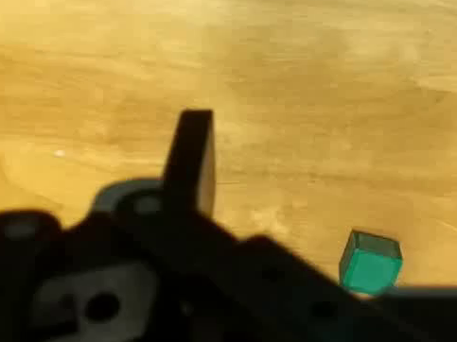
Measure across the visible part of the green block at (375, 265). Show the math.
Physical size ~ 4.1 cm
Edge pixels: (340, 257), (400, 271)
Size in pixels = sqrt((400 - 340)**2 + (271 - 257)**2) = 62 px
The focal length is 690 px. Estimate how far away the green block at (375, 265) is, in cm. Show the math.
Depth = focal length * physical size / size in pixels = 690 * 4.1 / 62 = 45.6 cm
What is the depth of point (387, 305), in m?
0.094
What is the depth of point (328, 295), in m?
0.086
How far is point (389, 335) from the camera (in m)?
0.076
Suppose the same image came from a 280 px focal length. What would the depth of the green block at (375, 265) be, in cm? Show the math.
Depth = focal length * physical size / size in pixels = 280 * 4.1 / 62 = 18.5 cm
